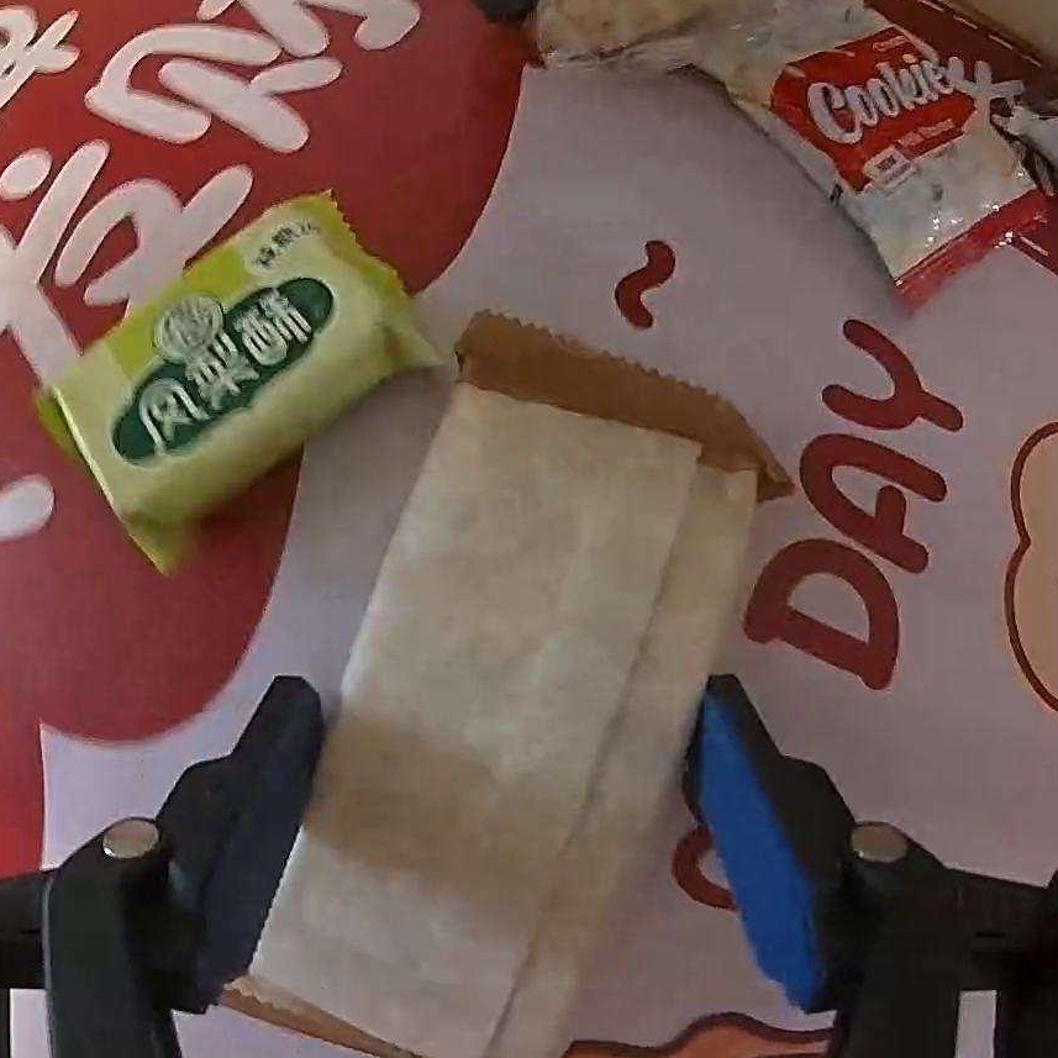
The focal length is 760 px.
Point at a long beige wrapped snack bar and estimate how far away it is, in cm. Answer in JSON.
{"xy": [535, 653], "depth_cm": 11.5}
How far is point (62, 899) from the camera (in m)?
0.062
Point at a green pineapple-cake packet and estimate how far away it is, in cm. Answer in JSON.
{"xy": [235, 370], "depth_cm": 12.0}
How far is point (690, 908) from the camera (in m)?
0.115
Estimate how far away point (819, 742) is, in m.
0.122
